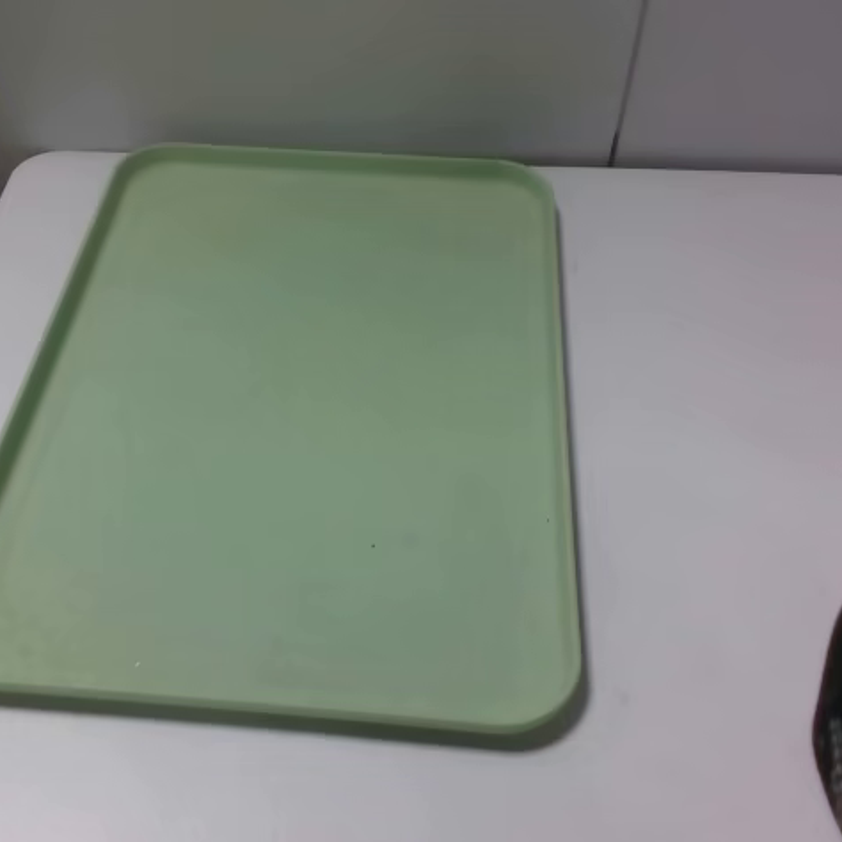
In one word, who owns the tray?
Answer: Unknown
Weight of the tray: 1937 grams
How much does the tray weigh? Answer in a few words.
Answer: 1937 grams
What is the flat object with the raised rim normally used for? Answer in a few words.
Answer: Carrying or holding items
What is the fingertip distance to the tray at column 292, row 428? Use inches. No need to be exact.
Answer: About 16 inches.
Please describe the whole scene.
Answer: A green rectangular tray with rounded corners and a raised rim lies empty on a white surface. Behind it is a plain greyish wall or panel with a dark vertical seam. Part of a dark object shows at the right edge of the view.
